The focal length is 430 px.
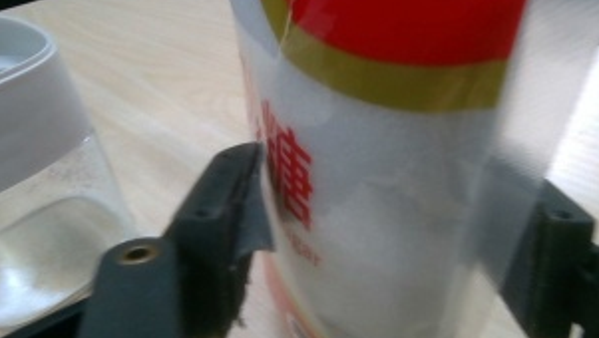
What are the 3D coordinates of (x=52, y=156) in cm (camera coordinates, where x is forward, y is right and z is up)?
(15.8, -8.8, 0.5)

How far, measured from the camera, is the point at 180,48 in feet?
1.309

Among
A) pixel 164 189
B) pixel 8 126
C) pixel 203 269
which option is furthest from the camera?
pixel 164 189

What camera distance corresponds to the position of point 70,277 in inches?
8.02

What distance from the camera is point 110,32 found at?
1.438 feet

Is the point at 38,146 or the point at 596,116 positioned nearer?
the point at 38,146

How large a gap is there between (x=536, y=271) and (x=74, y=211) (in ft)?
0.666

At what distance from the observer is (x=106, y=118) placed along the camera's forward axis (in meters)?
0.316

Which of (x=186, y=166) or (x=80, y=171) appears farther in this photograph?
(x=186, y=166)

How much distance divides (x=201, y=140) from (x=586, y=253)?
0.806ft

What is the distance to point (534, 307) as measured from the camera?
0.074 metres

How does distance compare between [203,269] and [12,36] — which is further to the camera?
[12,36]

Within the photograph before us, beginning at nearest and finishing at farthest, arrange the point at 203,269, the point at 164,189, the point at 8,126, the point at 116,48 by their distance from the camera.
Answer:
the point at 203,269 → the point at 8,126 → the point at 164,189 → the point at 116,48

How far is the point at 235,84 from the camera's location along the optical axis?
0.340m

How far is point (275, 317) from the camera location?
185 millimetres

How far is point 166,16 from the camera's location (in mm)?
462

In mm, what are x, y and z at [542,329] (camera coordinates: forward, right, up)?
(75, 43, -28)

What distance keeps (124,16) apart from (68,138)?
36.2cm

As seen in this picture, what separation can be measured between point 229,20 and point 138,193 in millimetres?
259

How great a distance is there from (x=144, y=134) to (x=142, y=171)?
4.2cm

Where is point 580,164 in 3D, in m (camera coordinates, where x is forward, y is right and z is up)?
(0.243, 0.164, 0.003)

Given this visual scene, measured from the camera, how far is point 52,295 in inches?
7.83

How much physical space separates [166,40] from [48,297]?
28.3 cm
